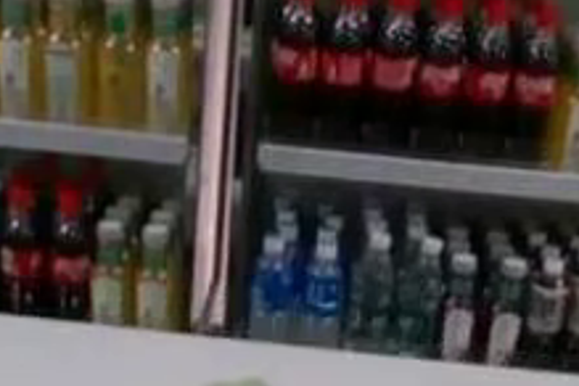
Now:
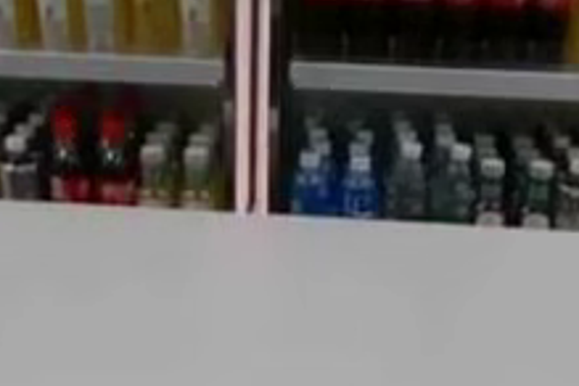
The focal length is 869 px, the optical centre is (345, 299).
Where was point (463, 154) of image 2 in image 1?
[435, 248]
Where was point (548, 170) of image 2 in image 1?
[522, 268]
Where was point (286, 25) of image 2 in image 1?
[257, 106]
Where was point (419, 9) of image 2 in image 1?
[394, 98]
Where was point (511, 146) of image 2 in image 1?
[485, 241]
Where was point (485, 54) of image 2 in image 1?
[460, 147]
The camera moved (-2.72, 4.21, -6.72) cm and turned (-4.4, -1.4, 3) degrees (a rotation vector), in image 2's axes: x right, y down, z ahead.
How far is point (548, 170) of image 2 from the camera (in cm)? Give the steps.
Match in image 1: (522, 268)
Lens distortion: small
Without the rotation = (522, 268) rotated by (4.4, 1.4, -3) degrees = (542, 191)
Disparity in y = 191 - 170 = 21 px
Pixels from centre = 191 - 299 = -108 px
Depth = (focal length · move down - pixels from centre · move ahead) / disparity = (869 · 4.21 - (-108) · (-6.72)) / 21 = (3658.49 - 725.76) / 21 = 2932.73 / 21 = 139.7 cm
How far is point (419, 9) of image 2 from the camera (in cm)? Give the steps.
Match in image 1: (394, 98)
Lens distortion: small
Without the rotation = (394, 98) rotated by (4.4, 1.4, -3) degrees = (404, 23)
Disparity in x = 404 - 419 = -15 px
Pixels from centre = 404 - 345 = 59 px
Depth = (focal length · move right - pixels from centre · move ahead) / disparity = (869 · (-2.72) - 59 · (-6.72)) / (-15) = (-2363.68 - (-396.48)) / (-15) = -1967.2 / (-15) = 131.1 cm
